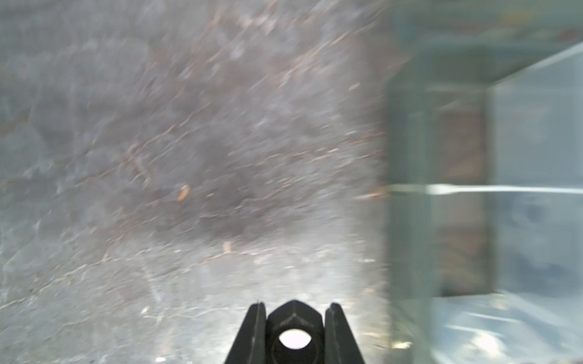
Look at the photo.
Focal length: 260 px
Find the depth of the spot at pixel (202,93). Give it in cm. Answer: Somewhere near 15.4 centimetres.
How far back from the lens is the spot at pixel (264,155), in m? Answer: The spot at pixel (264,155) sits about 0.156 metres away.
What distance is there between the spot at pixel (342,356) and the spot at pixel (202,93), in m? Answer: Around 0.143 metres, point to point.
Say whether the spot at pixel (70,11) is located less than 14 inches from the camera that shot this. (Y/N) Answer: Y.
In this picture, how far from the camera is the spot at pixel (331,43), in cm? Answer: That's 15.9 centimetres.
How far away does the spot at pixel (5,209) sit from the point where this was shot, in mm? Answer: It's 146 millimetres away.
